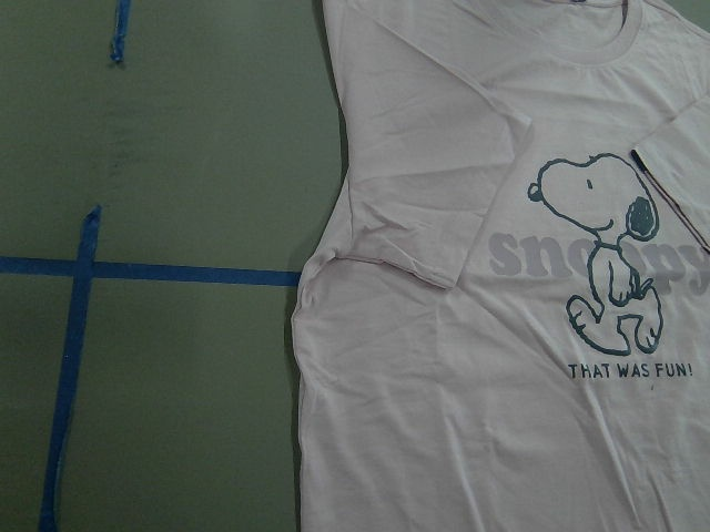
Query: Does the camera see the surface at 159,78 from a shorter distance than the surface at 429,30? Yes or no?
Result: Yes.
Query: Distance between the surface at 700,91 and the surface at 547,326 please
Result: ~30.8 cm
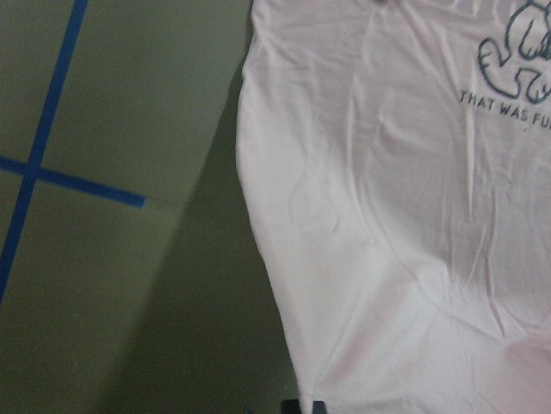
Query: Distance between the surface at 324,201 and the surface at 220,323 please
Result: ~13.8 cm
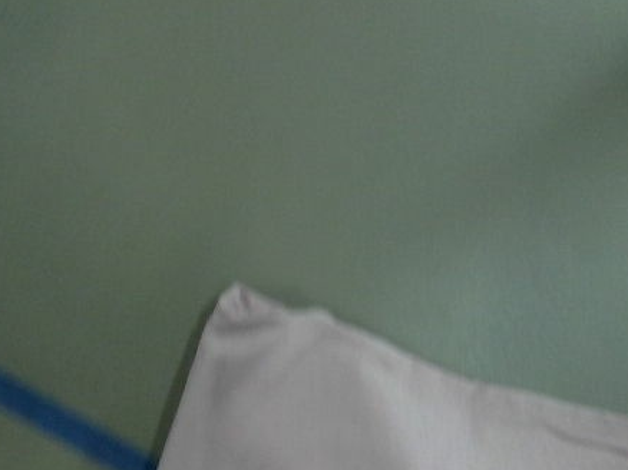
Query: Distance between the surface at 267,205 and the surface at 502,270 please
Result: ~11.1 cm
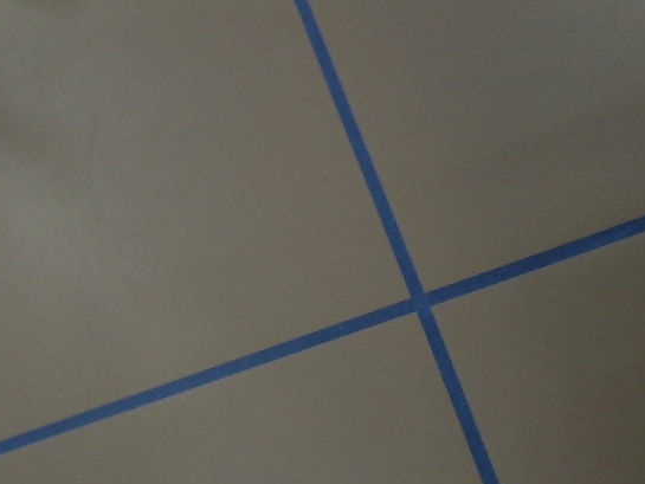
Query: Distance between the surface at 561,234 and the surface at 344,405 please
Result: ~18.7 cm
